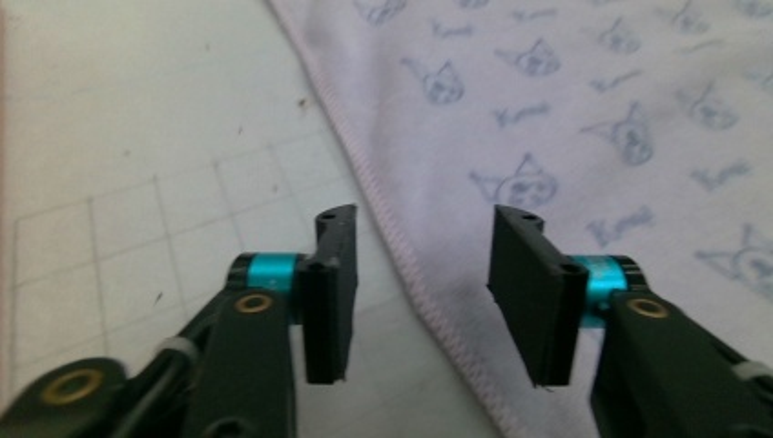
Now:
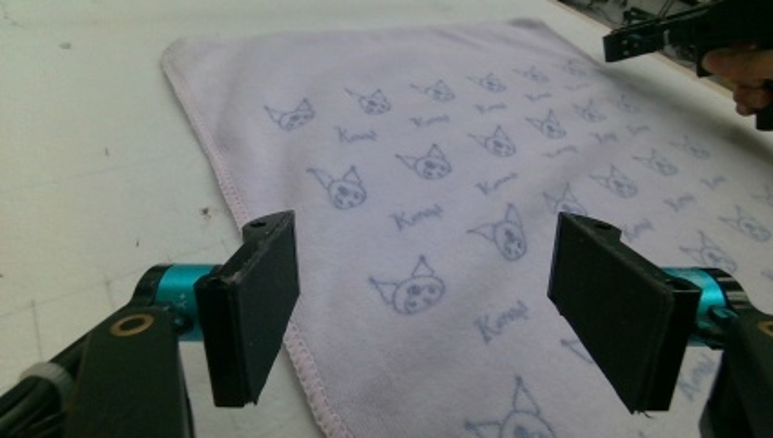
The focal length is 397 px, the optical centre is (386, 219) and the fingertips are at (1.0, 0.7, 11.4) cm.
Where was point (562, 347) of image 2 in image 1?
[697, 259]
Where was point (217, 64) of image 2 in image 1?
out of view
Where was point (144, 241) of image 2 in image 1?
[247, 129]
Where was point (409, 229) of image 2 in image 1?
[512, 126]
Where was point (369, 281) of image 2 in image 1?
[469, 176]
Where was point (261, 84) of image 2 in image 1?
out of view
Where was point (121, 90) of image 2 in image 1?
out of view
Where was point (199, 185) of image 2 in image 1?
[293, 78]
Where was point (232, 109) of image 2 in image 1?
[321, 5]
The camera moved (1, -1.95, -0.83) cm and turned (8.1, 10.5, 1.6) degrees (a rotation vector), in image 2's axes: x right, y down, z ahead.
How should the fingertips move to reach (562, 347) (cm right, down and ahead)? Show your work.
Same point in image 1: (697, 259)
Lens distortion: small
Corrected for the turn = (697, 259) rotated by (-8.1, -10.5, -1.6) degrees = (600, 302)
Shift in y = 302 − 347 = -45 px
Pixels from centre = 302 − 219 = 83 px
Depth = (focal length × move down − pixels from centre × move ahead) ÷ shift = (397 × (-1.95) − 83 × (-0.83)) ÷ (-45) = (-774.15 − (-68.89)) ÷ (-45) = -705.26 ÷ (-45) = 15.7 cm
Right of the camera = (x − centre x) × depth ÷ focal length = (562 − 386) × 15.7 ÷ 397 = 7.0 cm
Down from the camera = (y − centre y) × depth ÷ focal length = (347 − 219) × 15.7 ÷ 397 = 5.1 cm
Offset = (right, down, depth) − fingertips = (7.0, 5.1, 15.7) − (1.0, 0.7, 11.4) = (6.0, 4.4, 4.3) cm
Between the fingers? no
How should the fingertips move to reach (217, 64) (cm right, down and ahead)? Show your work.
Same point in image 1: out of view, so can't triangulate
Depth by eye ≈ 24.1 cm
Right of the camera = (x − centre x) × depth ÷ focal length = (217 − 386) × 24.1 ÷ 397 = -10.3 cm
Down from the camera = (y − centre y) × depth ÷ focal length = (64 − 219) × 24.1 ÷ 397 = -9.4 cm
Offset = (right, down, depth) − fingertips = (-10.3, -9.4, 24.1) − (1.0, 0.7, 11.4) = (-11.3, -10.1, 12.7) cm
Between the fingers? no
